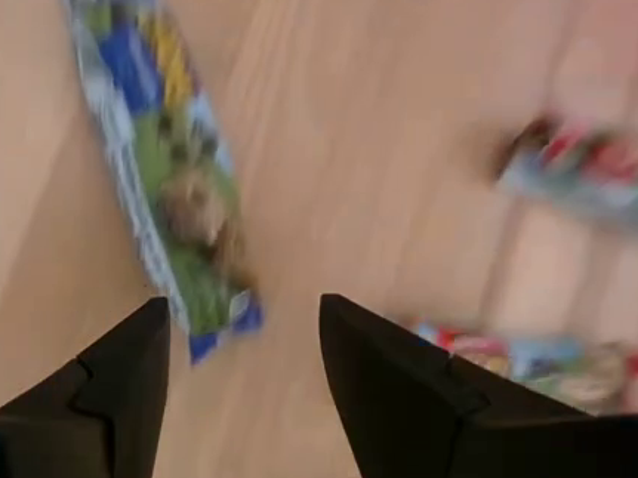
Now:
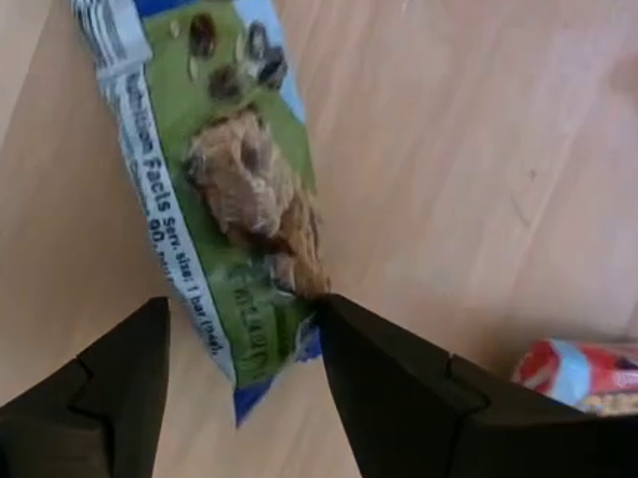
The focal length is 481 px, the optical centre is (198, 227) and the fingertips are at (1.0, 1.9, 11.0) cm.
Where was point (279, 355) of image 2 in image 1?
[218, 318]
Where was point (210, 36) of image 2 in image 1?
[170, 127]
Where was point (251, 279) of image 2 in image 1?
[201, 271]
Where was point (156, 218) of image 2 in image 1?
[139, 234]
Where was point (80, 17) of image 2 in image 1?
[94, 114]
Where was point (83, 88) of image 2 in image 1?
[94, 156]
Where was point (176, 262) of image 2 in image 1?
[153, 261]
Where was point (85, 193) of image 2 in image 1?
[93, 220]
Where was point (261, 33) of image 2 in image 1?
[199, 125]
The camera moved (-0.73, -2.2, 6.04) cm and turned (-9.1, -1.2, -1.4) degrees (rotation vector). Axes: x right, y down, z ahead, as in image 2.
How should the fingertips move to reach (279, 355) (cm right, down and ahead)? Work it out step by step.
Same point in image 1: (218, 318)
Lens distortion: small
With the camera's turn undone = (218, 318) rotated by (9.1, 1.2, 1.4) degrees = (226, 241)
Shift in y = 241 - 355 = -114 px
Pixels from centre = 241 - 227 = 14 px
Depth = (focal length * move down - pixels from centre * move ahead) / shift = (481 * (-2.2) - 14 * 6.04) / (-114) = (-1058.2 - 84.56) / (-114) = -1142.76 / (-114) = 10.0 cm
Right of the camera = (x - centre x) * depth / focal length = (279 - 198) * 10.0 / 481 = 1.7 cm
Down from the camera = (y - centre y) * depth / focal length = (355 - 227) * 10.0 / 481 = 2.7 cm
From the fingertips = (right, down, depth) - fingertips = (1.7, 2.7, 10.0) - (1.0, 1.9, 11.0) = (0.7, 0.8, -1.0) cm
Between the fingers? yes
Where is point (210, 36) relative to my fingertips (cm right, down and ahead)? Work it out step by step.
Same point in image 1: (170, 127)
Lens distortion: small
With the camera's turn undone = (170, 127) rotated by (9.1, 1.2, 1.4) degrees = (183, 43)
Shift in x = 183 - 210 = -27 px
Pixels from centre = 183 - 198 = -15 px
Depth = (focal length * move right - pixels from centre * move ahead) / shift = (481 * (-0.73) - (-15) * 6.04) / (-27) = (-351.13 - (-90.6)) / (-27) = -260.53 / (-27) = 9.6 cm
Right of the camera = (x - centre x) * depth / focal length = (210 - 198) * 9.6 / 481 = 0.2 cm
Down from the camera = (y - centre y) * depth / focal length = (36 - 227) * 9.6 / 481 = -3.8 cm
From the fingertips = (right, down, depth) - fingertips = (0.2, -3.8, 9.6) - (1.0, 1.9, 11.0) = (-0.8, -5.7, -1.4) cm
Between the fingers? no
